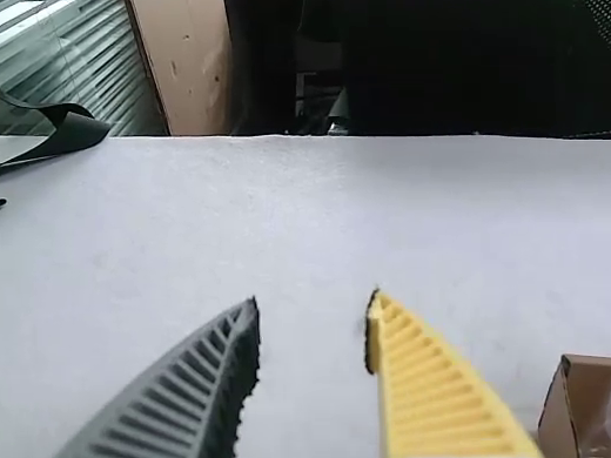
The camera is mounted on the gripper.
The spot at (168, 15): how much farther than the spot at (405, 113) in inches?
approx. 16.0in
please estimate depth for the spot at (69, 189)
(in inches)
approx. 16.8in
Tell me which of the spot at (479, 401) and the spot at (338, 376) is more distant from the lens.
the spot at (338, 376)
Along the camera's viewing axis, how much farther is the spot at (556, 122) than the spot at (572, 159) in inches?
approx. 5.7in
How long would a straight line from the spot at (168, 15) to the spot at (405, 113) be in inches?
approx. 24.1in
